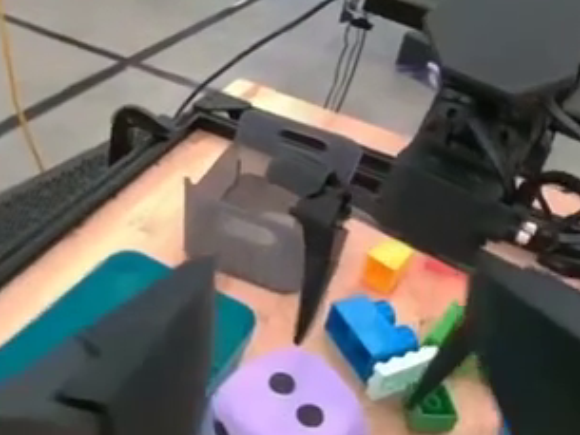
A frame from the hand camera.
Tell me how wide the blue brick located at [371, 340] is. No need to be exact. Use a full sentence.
The blue brick located at [371, 340] is approximately 5 cm in width.
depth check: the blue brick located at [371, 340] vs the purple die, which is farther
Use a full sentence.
Out of the blue brick located at [371, 340] and the purple die, the one further from the camera is the blue brick.
